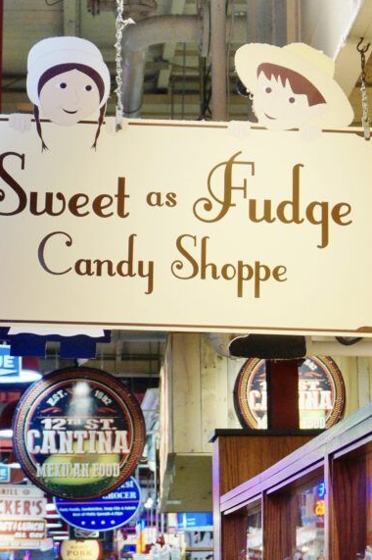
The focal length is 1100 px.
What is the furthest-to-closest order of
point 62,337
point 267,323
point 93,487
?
1. point 93,487
2. point 62,337
3. point 267,323

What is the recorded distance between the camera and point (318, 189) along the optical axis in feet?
11.3

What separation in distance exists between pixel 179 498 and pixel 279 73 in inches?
317

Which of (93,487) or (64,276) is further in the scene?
(93,487)

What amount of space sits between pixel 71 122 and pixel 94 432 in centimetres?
502

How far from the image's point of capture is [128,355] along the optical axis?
18434mm

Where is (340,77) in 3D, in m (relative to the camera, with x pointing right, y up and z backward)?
(0.53, 0.69, -3.78)

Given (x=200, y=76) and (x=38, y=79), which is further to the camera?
(x=200, y=76)

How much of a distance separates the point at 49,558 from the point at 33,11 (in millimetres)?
37064

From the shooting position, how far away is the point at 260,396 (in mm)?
6937

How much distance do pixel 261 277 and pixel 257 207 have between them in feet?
0.74

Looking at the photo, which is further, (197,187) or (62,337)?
(62,337)

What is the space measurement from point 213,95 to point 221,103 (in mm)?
64

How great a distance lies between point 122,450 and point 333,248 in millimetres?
5149

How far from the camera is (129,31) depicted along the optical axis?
6183mm

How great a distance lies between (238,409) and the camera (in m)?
6.89

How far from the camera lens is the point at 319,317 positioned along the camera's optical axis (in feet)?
10.9

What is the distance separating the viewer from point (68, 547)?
1833 centimetres

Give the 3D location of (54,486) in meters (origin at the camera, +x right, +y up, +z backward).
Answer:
(-0.97, -1.52, -8.07)

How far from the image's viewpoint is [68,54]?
3.49 metres

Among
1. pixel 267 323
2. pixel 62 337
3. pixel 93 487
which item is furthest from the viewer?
pixel 93 487

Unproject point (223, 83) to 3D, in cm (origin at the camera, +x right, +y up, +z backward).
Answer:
(20, 101, -570)

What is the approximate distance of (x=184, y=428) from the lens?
8994mm
